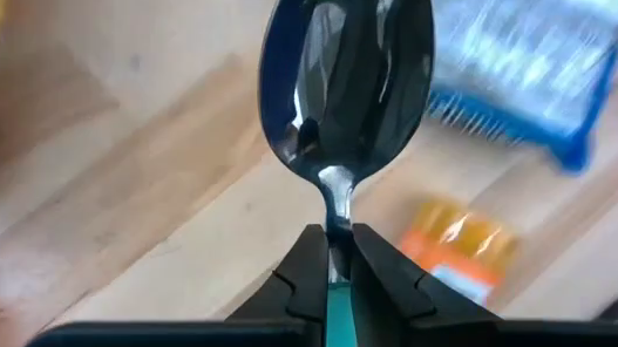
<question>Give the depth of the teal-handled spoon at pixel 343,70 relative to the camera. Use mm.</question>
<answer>approx. 92 mm</answer>
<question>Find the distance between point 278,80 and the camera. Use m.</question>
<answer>approx. 0.092 m</answer>
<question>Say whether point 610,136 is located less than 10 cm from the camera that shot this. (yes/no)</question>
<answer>no</answer>
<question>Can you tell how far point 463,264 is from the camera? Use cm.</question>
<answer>approx. 15.7 cm</answer>
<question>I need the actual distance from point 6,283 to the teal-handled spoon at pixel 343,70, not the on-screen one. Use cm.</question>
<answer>approx. 15.7 cm</answer>
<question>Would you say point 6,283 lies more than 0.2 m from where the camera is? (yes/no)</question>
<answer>no</answer>
